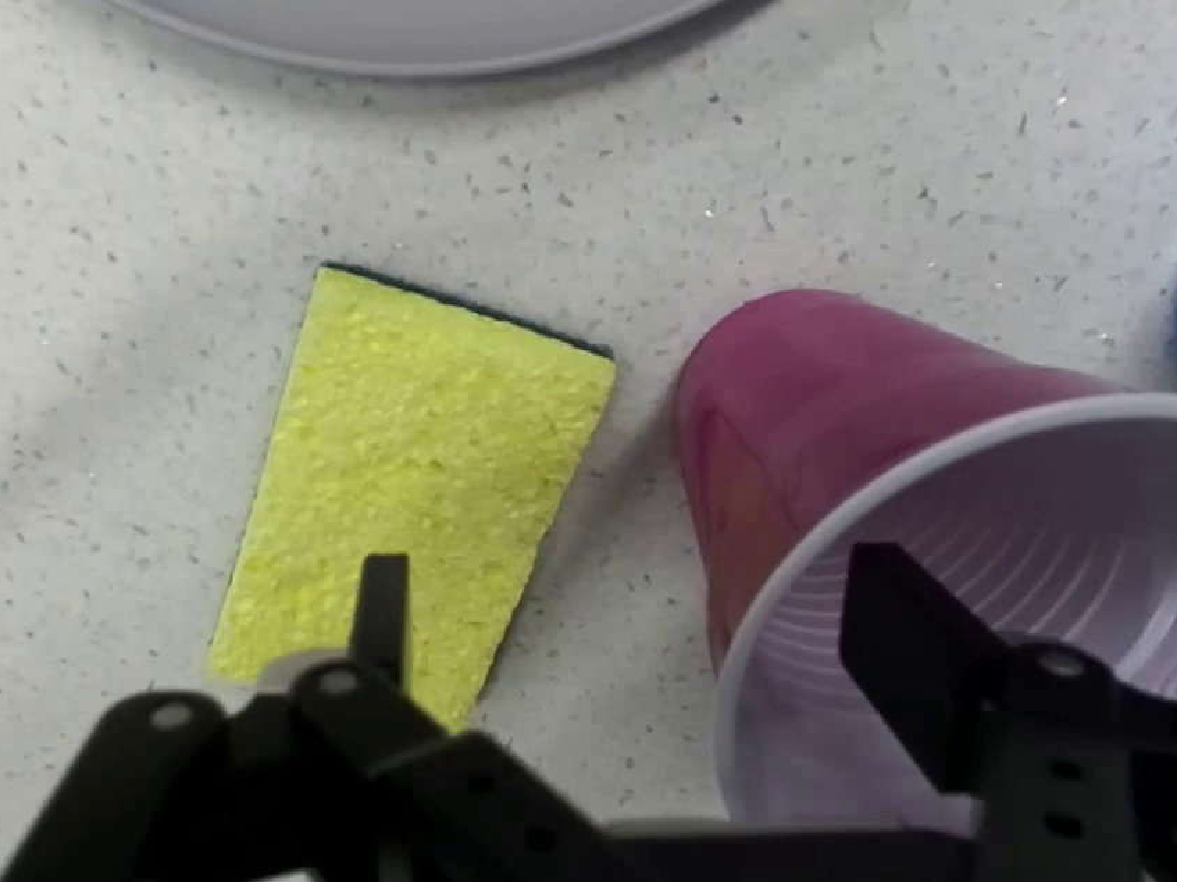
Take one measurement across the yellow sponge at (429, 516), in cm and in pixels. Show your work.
Physical size ≈ 6.7 cm
Opposite edges: (262, 468), (538, 548)
Size in pixels = √((538 - 262)² + (548 - 468)²) = 287 px
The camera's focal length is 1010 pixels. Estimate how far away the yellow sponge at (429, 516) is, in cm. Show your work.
Depth = focal length × physical size / size in pixels = 1010 × 6.7 / 287 = 23.6 cm
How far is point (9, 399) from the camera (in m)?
0.245
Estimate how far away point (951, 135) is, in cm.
21.9
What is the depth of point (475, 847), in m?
0.083
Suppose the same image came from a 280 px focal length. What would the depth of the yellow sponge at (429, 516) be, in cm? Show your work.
Depth = focal length × physical size / size in pixels = 280 × 6.7 / 287 = 6.5 cm
